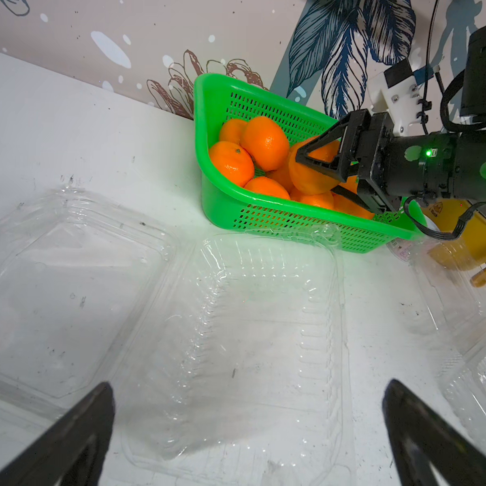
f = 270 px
Prompt: Per the end effector's camera, does it need to go up or down to point at the oranges at column 265, row 143?
A: down
B: up
Response: B

Prompt: If I'm looking through this camera, how far away is the oranges at column 265, row 143?
A: 381 mm
B: 227 mm
Response: A

Prompt: The oranges at column 265, row 143 sideways from the fingers: how far?
A: right: 27 mm
B: left: 27 mm
Response: A

